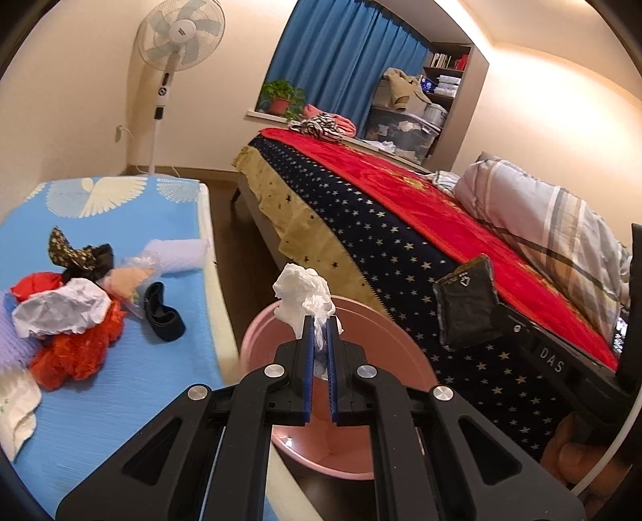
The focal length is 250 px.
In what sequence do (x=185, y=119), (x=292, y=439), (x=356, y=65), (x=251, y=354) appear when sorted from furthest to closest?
(x=356, y=65)
(x=185, y=119)
(x=292, y=439)
(x=251, y=354)

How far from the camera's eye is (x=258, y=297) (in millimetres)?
820

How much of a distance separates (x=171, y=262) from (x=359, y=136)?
8.449ft

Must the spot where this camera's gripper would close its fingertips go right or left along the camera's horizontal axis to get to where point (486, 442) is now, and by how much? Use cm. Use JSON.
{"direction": "right", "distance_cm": 4.6}

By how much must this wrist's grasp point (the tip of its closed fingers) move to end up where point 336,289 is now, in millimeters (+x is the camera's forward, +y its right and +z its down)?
(329, 28, 16)

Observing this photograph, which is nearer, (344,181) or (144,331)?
(144,331)

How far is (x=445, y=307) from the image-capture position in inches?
8.44

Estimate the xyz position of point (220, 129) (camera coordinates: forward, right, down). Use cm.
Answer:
(128.9, -63.0, -82.3)

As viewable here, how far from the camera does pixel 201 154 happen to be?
1324 millimetres

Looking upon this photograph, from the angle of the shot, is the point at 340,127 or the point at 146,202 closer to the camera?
the point at 146,202

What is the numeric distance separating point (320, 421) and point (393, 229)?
0.406 m

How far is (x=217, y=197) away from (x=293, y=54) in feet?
5.003

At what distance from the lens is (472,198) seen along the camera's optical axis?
0.693 m

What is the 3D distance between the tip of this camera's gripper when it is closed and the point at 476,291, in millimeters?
156

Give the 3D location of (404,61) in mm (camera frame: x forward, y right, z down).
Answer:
(1985, 938, -2267)

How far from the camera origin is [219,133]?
1.301m

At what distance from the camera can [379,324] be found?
1.163 feet

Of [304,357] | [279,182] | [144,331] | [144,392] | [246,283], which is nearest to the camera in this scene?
[304,357]

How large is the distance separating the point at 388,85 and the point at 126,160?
232.1cm

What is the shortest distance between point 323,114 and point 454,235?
0.857 m

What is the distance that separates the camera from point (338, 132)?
976 millimetres

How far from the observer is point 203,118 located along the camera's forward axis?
3.902 feet

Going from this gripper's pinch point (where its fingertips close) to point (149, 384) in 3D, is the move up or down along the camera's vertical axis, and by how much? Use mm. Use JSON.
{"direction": "down", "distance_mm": 67}

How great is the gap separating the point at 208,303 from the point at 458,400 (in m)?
0.244

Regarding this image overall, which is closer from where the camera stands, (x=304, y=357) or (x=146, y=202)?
(x=304, y=357)

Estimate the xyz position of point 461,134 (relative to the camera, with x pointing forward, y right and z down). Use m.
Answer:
(2.153, 1.550, -1.407)

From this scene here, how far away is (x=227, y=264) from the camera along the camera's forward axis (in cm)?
89.7
